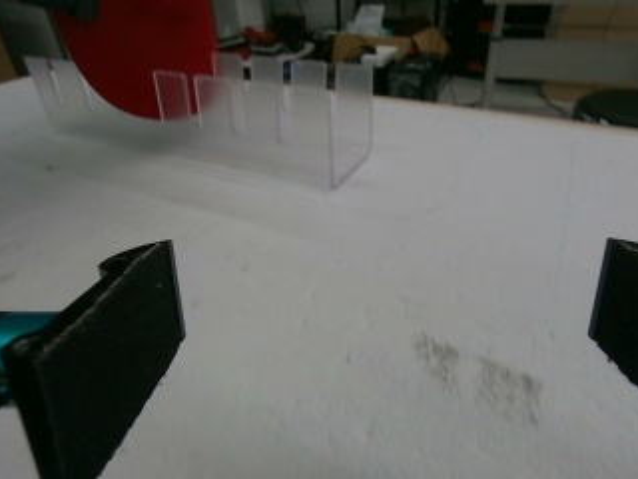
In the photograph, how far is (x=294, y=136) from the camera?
0.28 metres

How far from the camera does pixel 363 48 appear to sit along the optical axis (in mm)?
1807

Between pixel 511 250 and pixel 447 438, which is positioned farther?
pixel 511 250

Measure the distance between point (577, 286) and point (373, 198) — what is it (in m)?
0.13

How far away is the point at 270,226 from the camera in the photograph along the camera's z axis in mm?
262

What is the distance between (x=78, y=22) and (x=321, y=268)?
24.6cm

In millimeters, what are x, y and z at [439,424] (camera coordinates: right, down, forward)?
(43, 66, 152)

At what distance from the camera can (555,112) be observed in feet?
7.05

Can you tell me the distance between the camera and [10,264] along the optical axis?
24.6cm

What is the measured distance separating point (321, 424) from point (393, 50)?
6.087ft

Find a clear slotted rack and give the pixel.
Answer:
(256, 114)

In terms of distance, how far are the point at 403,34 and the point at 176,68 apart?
101.96 inches

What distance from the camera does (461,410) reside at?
0.16m

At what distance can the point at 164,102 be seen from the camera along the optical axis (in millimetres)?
322

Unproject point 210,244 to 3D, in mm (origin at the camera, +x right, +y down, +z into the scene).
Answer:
(-61, 3, 250)

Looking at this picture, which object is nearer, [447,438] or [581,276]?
[447,438]

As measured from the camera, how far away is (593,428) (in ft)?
0.48

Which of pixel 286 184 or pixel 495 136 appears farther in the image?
pixel 495 136
